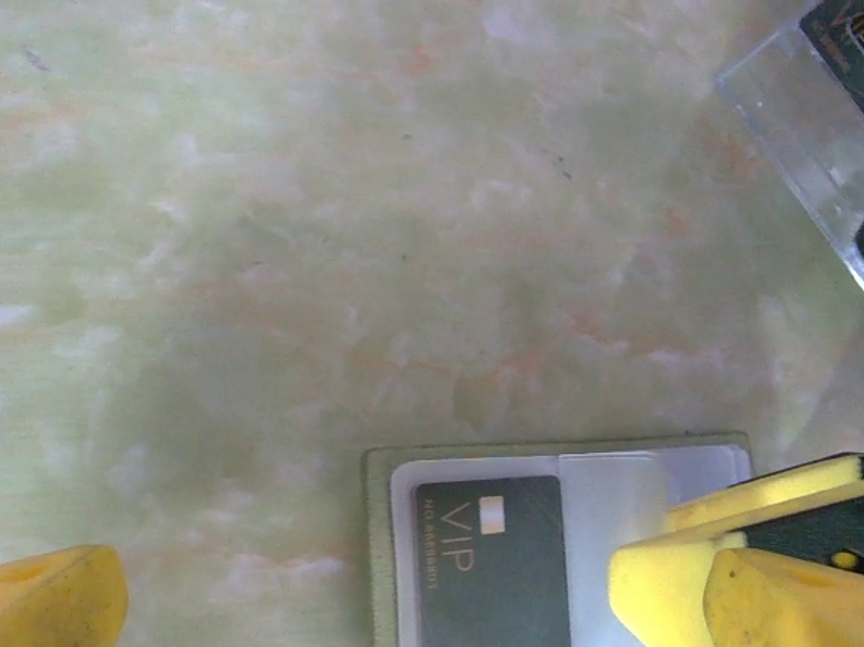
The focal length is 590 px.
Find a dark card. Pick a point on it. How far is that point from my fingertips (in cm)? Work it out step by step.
Where the fingertips would meet: pixel (413, 541), depth ~ 9.5 cm
Dark card: pixel (494, 616), depth ~ 18.8 cm
Ahead = object depth - fingertip depth = 18.8 - 9.5 = 9.3 cm
Right of the fingertips ~ 2.7 cm
Down from the fingertips ~ 5.3 cm
Total distance = sqrt(ahead**2 + right**2 + down**2) = sqrt(9.3**2 + 2.7**2 + 5.3**2) = 11.0 cm
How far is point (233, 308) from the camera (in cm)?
19.1
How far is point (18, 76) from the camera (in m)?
0.19
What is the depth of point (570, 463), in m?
0.20
